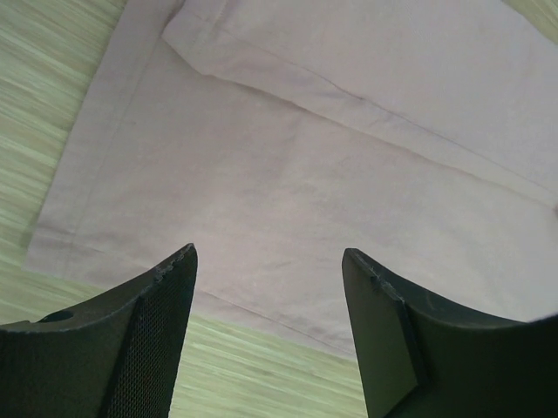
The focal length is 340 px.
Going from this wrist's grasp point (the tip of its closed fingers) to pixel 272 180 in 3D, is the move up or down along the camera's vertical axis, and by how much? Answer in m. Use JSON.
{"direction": "up", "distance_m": 0.042}

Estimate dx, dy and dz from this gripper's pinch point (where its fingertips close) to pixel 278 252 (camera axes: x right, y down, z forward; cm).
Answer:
(0.2, 1.7, 14.4)

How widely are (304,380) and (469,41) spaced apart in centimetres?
34.3

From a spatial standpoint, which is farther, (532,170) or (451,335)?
(532,170)

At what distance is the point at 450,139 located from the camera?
11.79 inches

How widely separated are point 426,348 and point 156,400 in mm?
74

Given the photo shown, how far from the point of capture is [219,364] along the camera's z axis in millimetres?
314

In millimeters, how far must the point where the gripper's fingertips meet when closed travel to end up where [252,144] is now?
134

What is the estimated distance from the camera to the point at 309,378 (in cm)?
34.4

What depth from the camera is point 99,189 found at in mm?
248

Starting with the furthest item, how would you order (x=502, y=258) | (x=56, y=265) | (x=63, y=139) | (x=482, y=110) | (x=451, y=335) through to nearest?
(x=502, y=258)
(x=482, y=110)
(x=56, y=265)
(x=63, y=139)
(x=451, y=335)

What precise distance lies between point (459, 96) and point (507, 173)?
96 millimetres

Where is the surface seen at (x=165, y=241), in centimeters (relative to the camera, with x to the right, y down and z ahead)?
(-9.0, 2.4, 27.0)

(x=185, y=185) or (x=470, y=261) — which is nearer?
(x=185, y=185)

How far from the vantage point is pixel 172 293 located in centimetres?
11.1

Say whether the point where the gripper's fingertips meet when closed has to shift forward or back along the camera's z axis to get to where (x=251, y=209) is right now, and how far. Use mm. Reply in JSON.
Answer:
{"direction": "forward", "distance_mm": 128}

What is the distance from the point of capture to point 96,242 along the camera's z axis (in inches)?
10.16

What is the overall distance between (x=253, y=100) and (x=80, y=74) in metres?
0.116

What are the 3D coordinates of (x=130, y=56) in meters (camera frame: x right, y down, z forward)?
(-0.100, -0.104, 0.228)

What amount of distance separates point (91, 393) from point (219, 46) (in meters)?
0.229

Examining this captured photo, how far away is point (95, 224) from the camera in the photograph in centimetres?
25.4

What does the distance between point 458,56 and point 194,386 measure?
37.0cm

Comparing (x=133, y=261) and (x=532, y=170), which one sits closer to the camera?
(x=133, y=261)

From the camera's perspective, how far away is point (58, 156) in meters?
0.235

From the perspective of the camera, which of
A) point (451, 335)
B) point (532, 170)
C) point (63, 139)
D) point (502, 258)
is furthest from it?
point (502, 258)

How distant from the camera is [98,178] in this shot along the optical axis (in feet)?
0.806

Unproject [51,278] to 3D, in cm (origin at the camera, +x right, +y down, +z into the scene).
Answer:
(-17.4, 5.1, 25.8)
